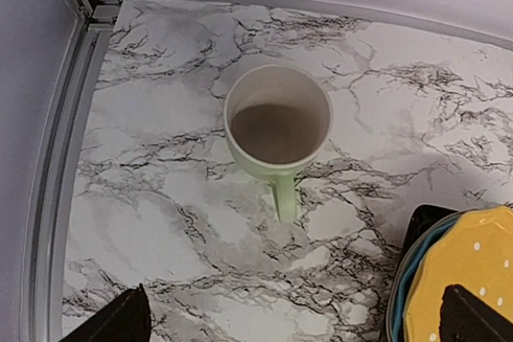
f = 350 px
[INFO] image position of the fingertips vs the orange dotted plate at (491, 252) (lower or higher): Lower.
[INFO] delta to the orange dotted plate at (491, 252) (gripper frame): Right by 19.1 cm, then down by 13.8 cm, then forward by 15.1 cm.
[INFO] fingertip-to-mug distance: 23.4 cm.
